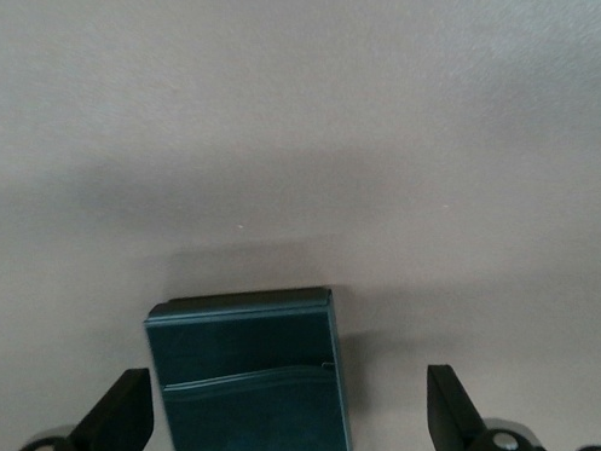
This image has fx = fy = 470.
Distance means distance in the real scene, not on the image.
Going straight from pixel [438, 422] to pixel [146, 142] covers 14 cm.
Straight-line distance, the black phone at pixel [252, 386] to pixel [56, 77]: 14 cm.
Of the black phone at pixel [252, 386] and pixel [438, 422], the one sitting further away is the black phone at pixel [252, 386].
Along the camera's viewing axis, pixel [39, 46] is 17 cm out.
